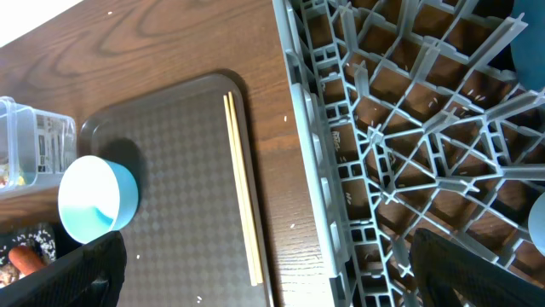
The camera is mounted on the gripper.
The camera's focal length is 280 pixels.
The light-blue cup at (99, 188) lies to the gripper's left.
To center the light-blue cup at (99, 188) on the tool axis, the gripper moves 26.6 centimetres left and 15.7 centimetres down.
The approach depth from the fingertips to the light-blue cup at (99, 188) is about 28.9 centimetres.
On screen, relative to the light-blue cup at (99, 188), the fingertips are lower.
